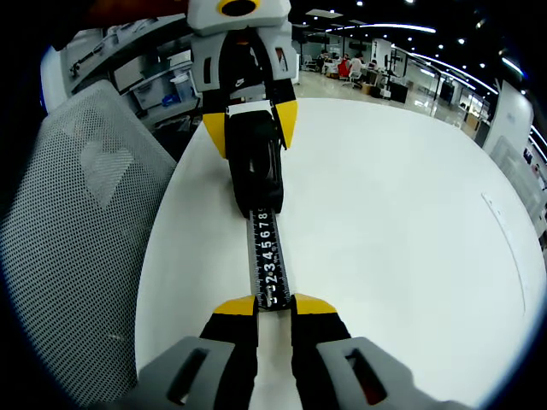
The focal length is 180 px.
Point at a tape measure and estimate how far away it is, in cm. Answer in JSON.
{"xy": [272, 294], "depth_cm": 11.3}
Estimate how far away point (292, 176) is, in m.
0.215
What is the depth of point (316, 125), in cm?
31.4
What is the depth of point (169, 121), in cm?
126.1
